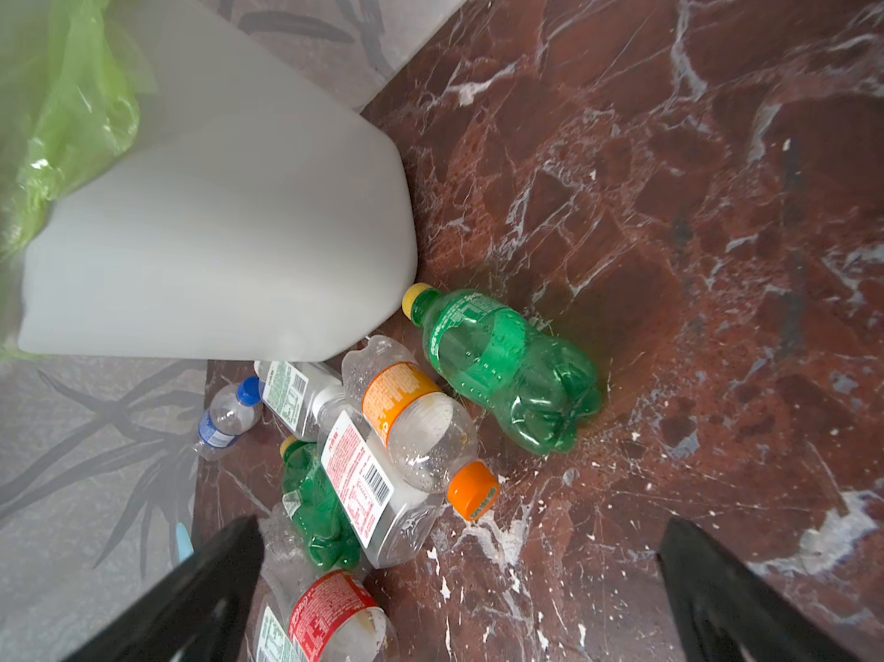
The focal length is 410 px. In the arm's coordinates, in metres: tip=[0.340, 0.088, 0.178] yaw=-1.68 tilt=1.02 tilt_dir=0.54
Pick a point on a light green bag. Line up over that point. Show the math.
Light green bag: pixel (18, 81)
Spot straight below the gripper: (678, 475)
Offset right in the picture ≈ -0.159 m
Offset up in the picture ≈ 0.158 m
Picture right, in the arm's axes = (cos(yaw), sin(yaw)) = (cos(-1.68), sin(-1.68)) = (-0.109, -0.994)
Picture up, in the arm's axes = (-sin(yaw), cos(yaw)) = (0.994, -0.109)
Move = offset right × picture right + offset up × picture up = -0.159 × (-0.109, -0.994) + 0.158 × (0.994, -0.109) = (0.174, 0.141) m
New position = tip + move = (0.340, 0.088) + (0.174, 0.141) = (0.514, 0.229) m
Distance to move = √(0.174² + 0.141²) = 0.224 m
Lined up to begin with (within 0.02 m)? 0.224 ≥ 0.02, so no
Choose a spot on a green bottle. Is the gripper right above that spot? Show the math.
Green bottle: pixel (311, 502)
Spot straight below the gripper: (678, 475)
Offset right in the picture ≈ -0.293 m
Offset up in the picture ≈ -0.036 m
Picture right, in the arm's axes = (cos(yaw), sin(yaw)) = (cos(-1.68), sin(-1.68)) = (-0.109, -0.994)
Picture up, in the arm's axes = (-sin(yaw), cos(yaw)) = (0.994, -0.109)
Move = offset right × picture right + offset up × picture up = -0.293 × (-0.109, -0.994) + (-0.036) × (0.994, -0.109) = (-0.004, 0.295) m
New position = tip + move = (0.340, 0.088) + (-0.004, 0.295) = (0.336, 0.383) m
Distance to move = √((-0.004)² + 0.295²) = 0.295 m
Lined up (within 0.02 m)? 0.295 ≥ 0.02, so no
